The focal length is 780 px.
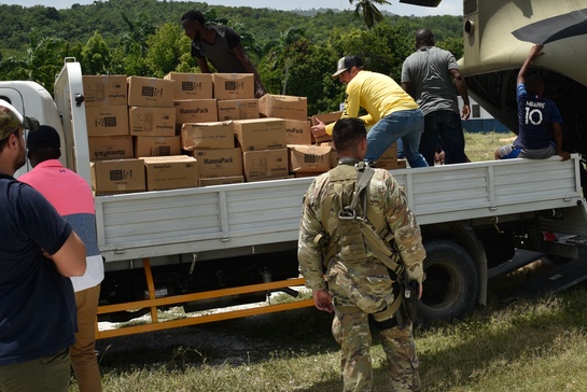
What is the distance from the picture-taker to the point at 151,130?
6.34 metres

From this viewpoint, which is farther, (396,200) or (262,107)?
(262,107)

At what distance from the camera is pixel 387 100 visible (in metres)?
6.63

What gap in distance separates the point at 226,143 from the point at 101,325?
8.06 ft

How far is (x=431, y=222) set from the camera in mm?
6522

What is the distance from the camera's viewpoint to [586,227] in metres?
7.02

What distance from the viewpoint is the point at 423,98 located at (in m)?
7.84

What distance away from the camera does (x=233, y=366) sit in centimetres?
641

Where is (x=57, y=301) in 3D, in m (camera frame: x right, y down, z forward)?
(-0.99, 0.44, 3.51)

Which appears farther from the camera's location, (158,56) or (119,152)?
(158,56)

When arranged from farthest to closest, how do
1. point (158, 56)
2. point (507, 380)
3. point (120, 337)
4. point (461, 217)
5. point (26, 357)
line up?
point (158, 56) > point (120, 337) > point (461, 217) > point (507, 380) > point (26, 357)

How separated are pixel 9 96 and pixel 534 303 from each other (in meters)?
4.82

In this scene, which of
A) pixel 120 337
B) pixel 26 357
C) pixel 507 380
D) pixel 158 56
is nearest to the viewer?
pixel 26 357

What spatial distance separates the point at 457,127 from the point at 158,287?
3.38 meters

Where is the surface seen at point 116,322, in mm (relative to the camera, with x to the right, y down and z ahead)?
(-1438, 1035, 6740)

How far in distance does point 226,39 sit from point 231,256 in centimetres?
245

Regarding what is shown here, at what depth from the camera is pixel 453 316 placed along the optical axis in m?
6.84

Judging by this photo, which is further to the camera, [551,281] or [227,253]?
[551,281]

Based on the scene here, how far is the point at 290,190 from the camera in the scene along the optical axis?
623cm

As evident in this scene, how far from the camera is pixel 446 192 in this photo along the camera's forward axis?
21.7 ft

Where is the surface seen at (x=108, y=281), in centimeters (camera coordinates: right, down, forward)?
(-143, 66, 639)

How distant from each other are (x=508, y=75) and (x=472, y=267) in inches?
115

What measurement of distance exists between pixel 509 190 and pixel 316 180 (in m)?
2.85
